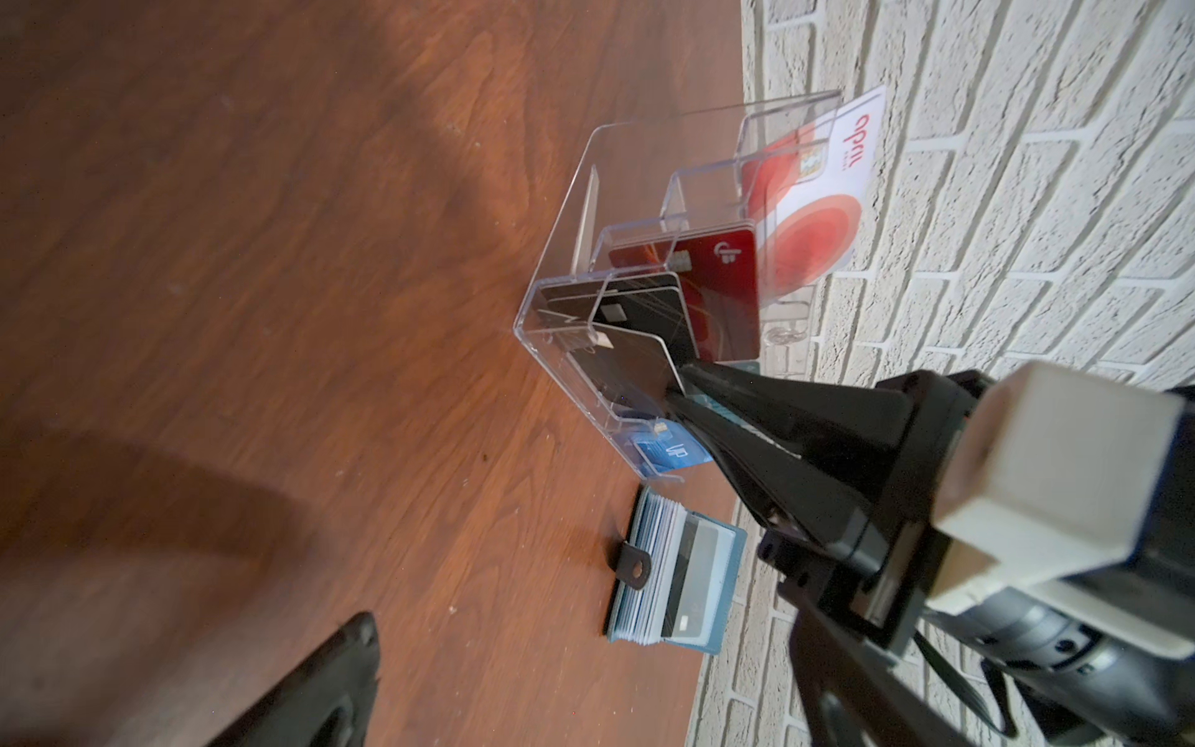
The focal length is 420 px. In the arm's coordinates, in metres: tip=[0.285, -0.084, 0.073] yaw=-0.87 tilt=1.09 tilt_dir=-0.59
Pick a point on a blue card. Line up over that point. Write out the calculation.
Blue card: at (673, 455)
Spot straight below the gripper: (389, 550)
Gap right in the image: about 0.197 m
Gap up in the image: about -0.034 m, ignoring height (the point only appears above the landing spot because of the viewpoint)
Image right, in the arm's axes = (cos(yaw), sin(yaw)) = (cos(-0.87), sin(-0.87)) = (0.645, -0.764)
Image up, in the arm's axes = (-sin(yaw), cos(yaw)) = (0.764, 0.645)
Move = gap right * image right + gap up * image up = 0.197 * (0.645, -0.764) + (-0.034) * (0.764, 0.645) = (0.101, -0.172) m
Target = tip + move = (0.285, -0.084) + (0.101, -0.172) = (0.386, -0.256) m
Distance to move = sqrt(0.101^2 + (-0.172)^2) = 0.199 m
Lined up to begin with (within 0.02 m)? 0.199 >= 0.02, so no
